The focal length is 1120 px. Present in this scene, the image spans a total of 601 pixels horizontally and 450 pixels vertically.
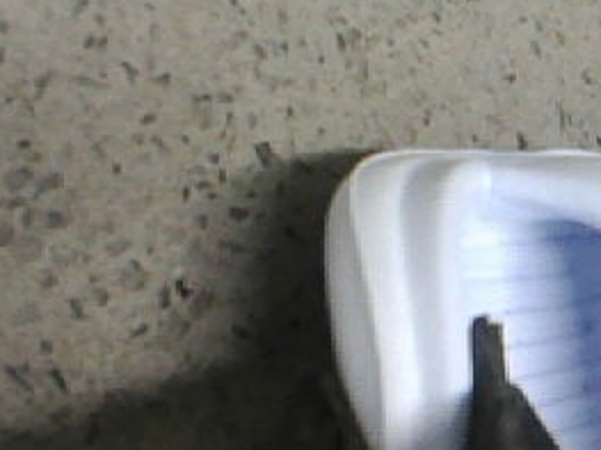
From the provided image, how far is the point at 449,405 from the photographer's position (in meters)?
0.119

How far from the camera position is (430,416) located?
117 mm

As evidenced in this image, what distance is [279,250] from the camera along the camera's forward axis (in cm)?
14.1

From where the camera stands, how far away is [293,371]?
139 millimetres

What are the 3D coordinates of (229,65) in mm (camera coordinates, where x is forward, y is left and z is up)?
(142, 9, 20)

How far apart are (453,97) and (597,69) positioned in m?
0.035

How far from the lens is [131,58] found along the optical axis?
135mm

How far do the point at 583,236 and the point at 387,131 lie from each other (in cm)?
3.1

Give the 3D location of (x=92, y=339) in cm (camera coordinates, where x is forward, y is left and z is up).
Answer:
(12.5, 2.2, -1.2)

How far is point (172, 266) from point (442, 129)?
49 millimetres

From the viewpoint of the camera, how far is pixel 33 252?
0.405 feet

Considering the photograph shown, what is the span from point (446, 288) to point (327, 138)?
0.032m

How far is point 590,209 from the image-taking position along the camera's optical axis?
14.8 cm

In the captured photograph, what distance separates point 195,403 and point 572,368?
57mm

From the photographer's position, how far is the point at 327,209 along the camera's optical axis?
0.147m

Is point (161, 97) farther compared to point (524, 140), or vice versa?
point (524, 140)

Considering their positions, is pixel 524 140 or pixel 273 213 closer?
pixel 273 213

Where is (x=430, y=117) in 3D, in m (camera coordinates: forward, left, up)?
(0.160, -0.019, 0.016)

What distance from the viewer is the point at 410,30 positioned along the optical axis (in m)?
0.162
